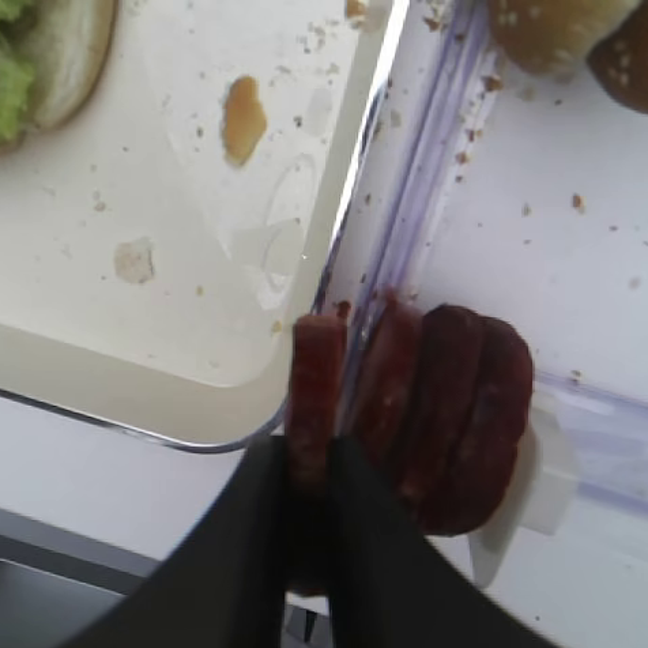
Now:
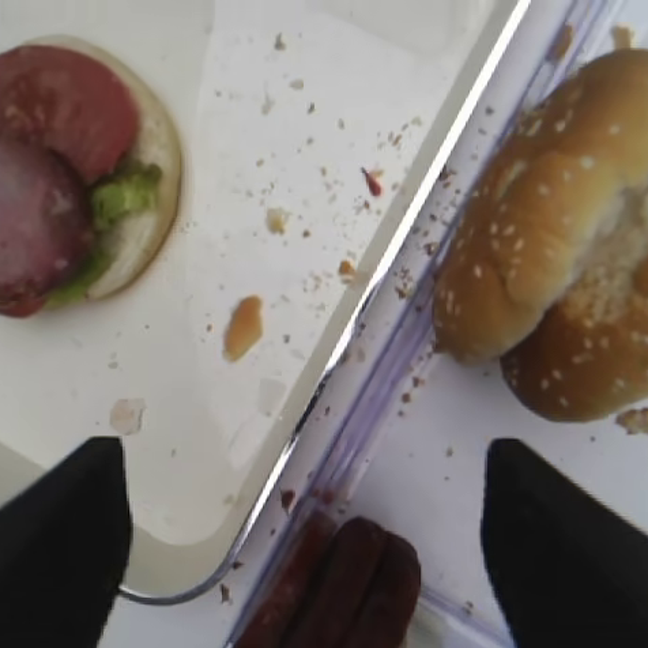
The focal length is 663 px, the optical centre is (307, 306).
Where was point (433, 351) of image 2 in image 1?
[486, 90]
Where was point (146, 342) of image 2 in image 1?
[130, 169]
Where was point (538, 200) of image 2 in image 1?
out of view
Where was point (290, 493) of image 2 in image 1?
[345, 304]
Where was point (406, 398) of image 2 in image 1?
[462, 158]
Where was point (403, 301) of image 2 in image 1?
[437, 34]
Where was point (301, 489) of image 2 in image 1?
[356, 296]
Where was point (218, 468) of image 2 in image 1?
[256, 296]
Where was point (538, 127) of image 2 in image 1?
out of view
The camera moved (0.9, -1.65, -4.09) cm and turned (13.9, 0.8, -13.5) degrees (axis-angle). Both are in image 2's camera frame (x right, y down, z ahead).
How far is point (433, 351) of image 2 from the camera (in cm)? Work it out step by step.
Match in image 1: (486, 90)
Lens distortion: small
With the camera's turn undone = (486, 90) rotated by (-13.9, -0.8, 13.5) degrees = (494, 301)
Shift in x = 494 - 433 = 61 px
Pixels from centre = 494 - 307 = 187 px
Depth = (focal length * move right - pixels from centre * move ahead) / shift = (663 * 0.9 - 187 * (-4.09)) / 61 = (596.7 - (-764.83)) / 61 = 1361.53 / 61 = 22.3 cm
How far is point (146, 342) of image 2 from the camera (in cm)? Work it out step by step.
Match in image 1: (130, 169)
Lens distortion: small
With the camera's turn undone = (130, 169) rotated by (-13.9, -0.8, 13.5) degrees = (142, 293)
Shift in y = 293 - 342 = -49 px
Pixels from centre = 293 - 306 = -13 px
Depth = (focal length * move down - pixels from centre * move ahead) / shift = (663 * (-1.65) - (-13) * (-4.09)) / (-49) = (-1093.95 - 53.17) / (-49) = -1147.12 / (-49) = 23.4 cm
